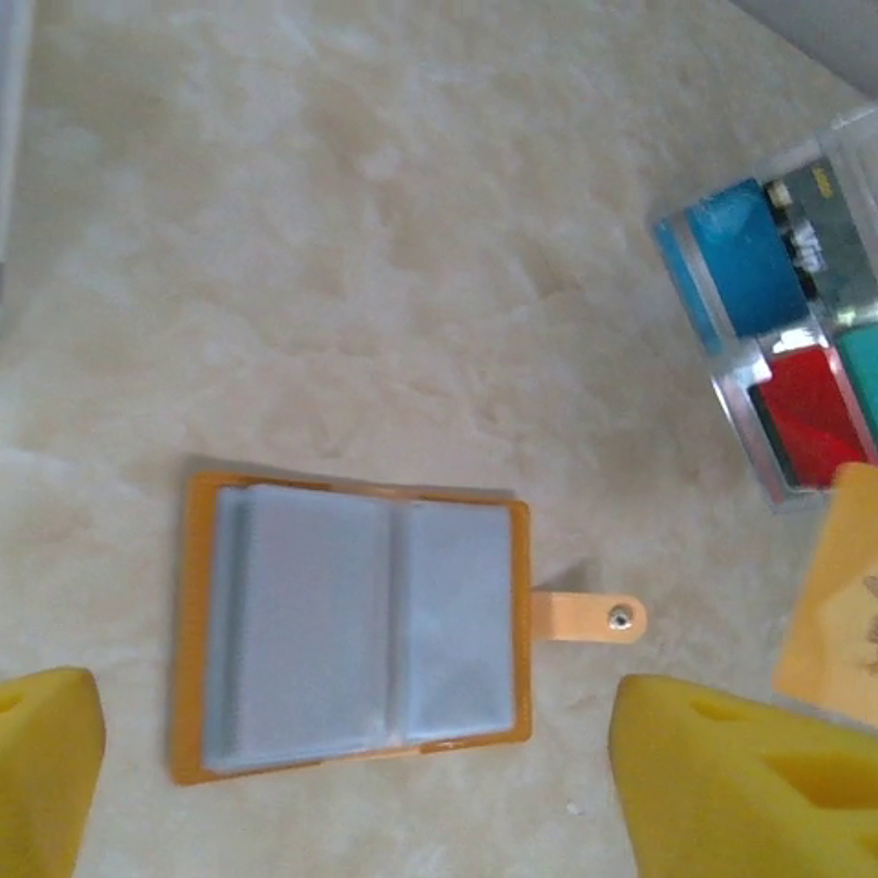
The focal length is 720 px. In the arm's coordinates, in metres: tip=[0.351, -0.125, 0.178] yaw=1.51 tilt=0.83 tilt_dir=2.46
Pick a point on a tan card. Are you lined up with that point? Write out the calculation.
Tan card: pixel (864, 657)
Going straight down, the gripper lands at: (78, 633)
Offset right in the picture ≈ 0.222 m
Offset up in the picture ≈ -0.008 m
Picture right, in the arm's axes = (cos(yaw), sin(yaw)) = (cos(1.51), sin(1.51)) = (0.061, 0.998)
Picture up, in the arm's axes = (-sin(yaw), cos(yaw)) = (-0.998, 0.061)
Move = offset right · picture right + offset up · picture up = 0.222 · (0.061, 0.998) + (-0.008) · (-0.998, 0.061) = (0.022, 0.221) m
Target = tip + move = (0.351, -0.125) + (0.022, 0.221) = (0.373, 0.096) m
Length of the move = √(0.022² + 0.221²) = 0.222 m
Lined up (within 0.02 m)? 0.222 ≥ 0.02, so no
